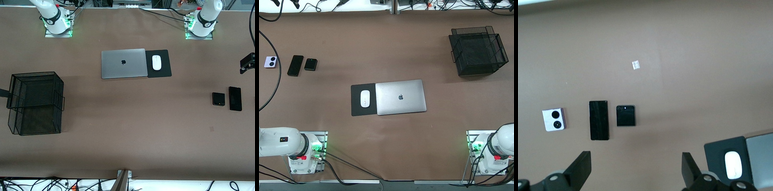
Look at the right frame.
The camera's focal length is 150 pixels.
Let me know the depth of the slab at <598, 120>. Reply in plain English.
The scene depth at the slab at <598, 120> is 23.7 inches.

Give the depth of pixel <627, 47> relative to the camera. Reply in plain English.
The range from the camera to pixel <627, 47> is 22.9 inches.

distance from camera to pixel <541, 20>? Reply in plain English.
The depth of pixel <541, 20> is 22.8 inches.

distance from camera to pixel <728, 146>? Reply in plain English.
The distance from the camera to pixel <728, 146> is 23.7 inches.

distance from camera to the small black phone at <626, 116>? Reply in plain English.
The z-distance from the camera to the small black phone at <626, 116> is 23.7 inches.

Estimate how far from the lens the lilac phone at <554, 119> is. Reply in plain English.
Along the camera's viewing axis, the lilac phone at <554, 119> is 23.8 inches out.

